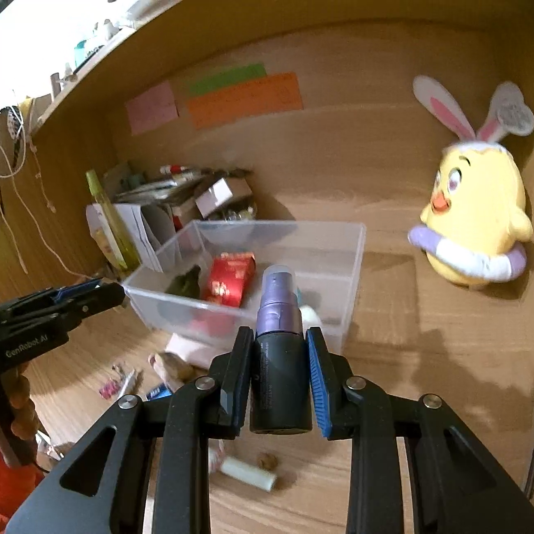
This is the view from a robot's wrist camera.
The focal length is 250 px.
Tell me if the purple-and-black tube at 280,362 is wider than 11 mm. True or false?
True
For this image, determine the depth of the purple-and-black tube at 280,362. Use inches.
3.9 in.
